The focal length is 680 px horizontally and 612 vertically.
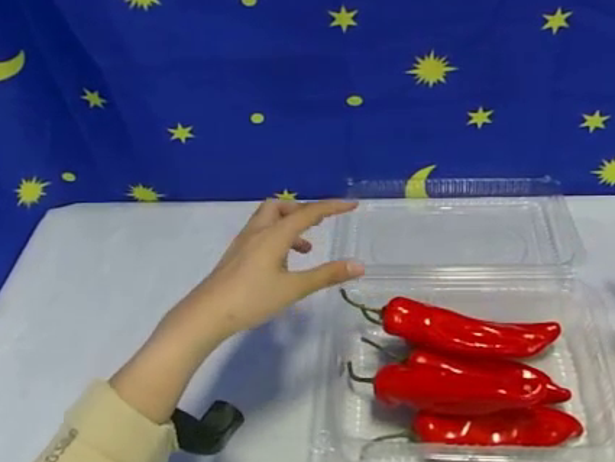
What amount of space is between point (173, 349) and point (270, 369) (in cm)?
18.2

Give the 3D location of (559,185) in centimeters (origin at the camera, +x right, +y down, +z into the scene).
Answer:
(26.4, -5.3, 70.9)

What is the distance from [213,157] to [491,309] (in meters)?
0.327

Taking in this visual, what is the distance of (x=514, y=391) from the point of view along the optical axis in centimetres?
47.7

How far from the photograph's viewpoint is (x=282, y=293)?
1.525ft

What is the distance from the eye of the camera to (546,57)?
24.26 inches

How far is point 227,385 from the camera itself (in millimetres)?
592

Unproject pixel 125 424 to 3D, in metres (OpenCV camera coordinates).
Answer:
(-0.108, 0.127, 0.414)

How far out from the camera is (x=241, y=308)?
1.479 feet

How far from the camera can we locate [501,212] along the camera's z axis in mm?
709

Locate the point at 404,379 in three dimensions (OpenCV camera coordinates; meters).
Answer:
(0.072, 0.123, 0.514)

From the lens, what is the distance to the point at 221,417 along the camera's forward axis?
469 millimetres

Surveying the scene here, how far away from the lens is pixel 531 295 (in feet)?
2.000

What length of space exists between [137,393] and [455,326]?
246mm

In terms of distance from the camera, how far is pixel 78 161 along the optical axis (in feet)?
2.446
